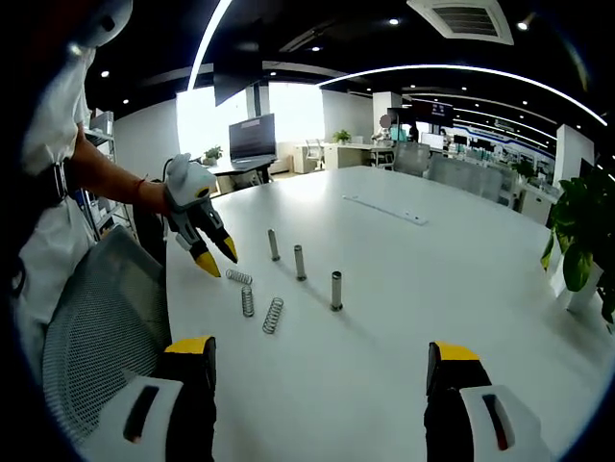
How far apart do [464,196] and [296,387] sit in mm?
950

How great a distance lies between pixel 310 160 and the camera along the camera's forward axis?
4.38 m

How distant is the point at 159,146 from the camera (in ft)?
8.84

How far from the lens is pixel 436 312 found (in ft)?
0.79

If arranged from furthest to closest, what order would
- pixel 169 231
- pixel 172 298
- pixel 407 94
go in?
pixel 407 94 → pixel 169 231 → pixel 172 298

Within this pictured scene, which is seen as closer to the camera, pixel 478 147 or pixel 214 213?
pixel 214 213

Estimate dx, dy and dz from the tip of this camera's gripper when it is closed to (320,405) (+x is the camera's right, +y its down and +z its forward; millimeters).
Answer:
(-1, 92, 29)

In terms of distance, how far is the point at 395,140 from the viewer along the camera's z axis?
3446 millimetres

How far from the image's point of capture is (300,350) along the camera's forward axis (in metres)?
0.21

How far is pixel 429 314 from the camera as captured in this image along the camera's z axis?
0.789 ft

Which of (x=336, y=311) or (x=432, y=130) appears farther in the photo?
(x=432, y=130)

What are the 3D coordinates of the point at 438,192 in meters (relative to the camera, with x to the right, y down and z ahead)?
(0.523, -0.230, 0.745)

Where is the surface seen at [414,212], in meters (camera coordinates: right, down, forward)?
(0.291, -0.102, 0.554)

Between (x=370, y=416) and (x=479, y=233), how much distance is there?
527mm

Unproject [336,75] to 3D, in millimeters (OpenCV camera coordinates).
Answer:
(487, -4184, 3682)

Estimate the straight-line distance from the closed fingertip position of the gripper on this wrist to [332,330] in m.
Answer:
0.12

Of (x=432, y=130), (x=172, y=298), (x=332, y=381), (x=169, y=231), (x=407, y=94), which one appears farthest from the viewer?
(x=407, y=94)

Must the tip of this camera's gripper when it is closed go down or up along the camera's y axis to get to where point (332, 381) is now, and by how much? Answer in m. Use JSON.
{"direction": "down", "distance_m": 0.078}

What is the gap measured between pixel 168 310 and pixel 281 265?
8.60 inches

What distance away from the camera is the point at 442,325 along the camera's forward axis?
0.22m

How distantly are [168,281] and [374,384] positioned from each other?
0.39 meters

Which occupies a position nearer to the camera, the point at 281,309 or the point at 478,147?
the point at 281,309

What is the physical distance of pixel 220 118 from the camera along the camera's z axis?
325.5 cm

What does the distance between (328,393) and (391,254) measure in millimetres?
278

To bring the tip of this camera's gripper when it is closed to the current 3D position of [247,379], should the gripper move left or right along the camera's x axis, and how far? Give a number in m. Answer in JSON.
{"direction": "left", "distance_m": 0.079}

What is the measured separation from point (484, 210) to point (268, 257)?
0.79 meters

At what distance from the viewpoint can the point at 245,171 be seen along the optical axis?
0.79 m
